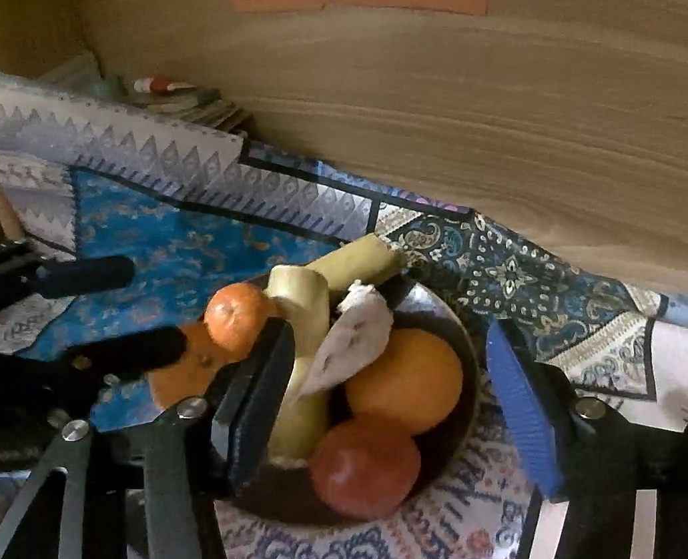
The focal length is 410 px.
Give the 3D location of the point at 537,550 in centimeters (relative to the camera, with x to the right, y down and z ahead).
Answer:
(9.3, 14.5, 16.3)

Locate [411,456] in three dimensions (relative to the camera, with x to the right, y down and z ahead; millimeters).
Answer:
(28, 80, 171)

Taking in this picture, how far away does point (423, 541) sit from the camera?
0.584ft

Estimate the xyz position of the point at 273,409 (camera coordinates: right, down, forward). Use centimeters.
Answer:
(-1.7, 3.1, 9.4)

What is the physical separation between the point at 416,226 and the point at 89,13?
0.470m

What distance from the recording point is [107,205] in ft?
1.006

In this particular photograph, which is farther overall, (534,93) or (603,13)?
(534,93)

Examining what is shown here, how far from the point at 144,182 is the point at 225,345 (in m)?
0.164

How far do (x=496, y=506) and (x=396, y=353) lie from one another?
103mm

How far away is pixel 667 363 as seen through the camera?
0.230 metres

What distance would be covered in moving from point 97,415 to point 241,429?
240 mm

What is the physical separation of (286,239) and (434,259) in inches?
4.85

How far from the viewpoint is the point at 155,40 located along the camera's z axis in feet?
1.130

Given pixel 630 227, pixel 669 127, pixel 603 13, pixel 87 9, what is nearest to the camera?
pixel 603 13

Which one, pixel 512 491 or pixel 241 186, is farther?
pixel 241 186

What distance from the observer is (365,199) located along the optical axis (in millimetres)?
323

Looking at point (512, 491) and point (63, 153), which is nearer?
point (512, 491)

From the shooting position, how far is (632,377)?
0.760 ft

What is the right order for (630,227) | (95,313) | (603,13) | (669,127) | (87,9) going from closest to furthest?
(603,13), (669,127), (630,227), (95,313), (87,9)

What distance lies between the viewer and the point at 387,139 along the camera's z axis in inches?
11.86

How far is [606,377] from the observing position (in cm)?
23.7

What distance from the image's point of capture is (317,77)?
294 mm

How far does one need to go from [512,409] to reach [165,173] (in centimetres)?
28.1
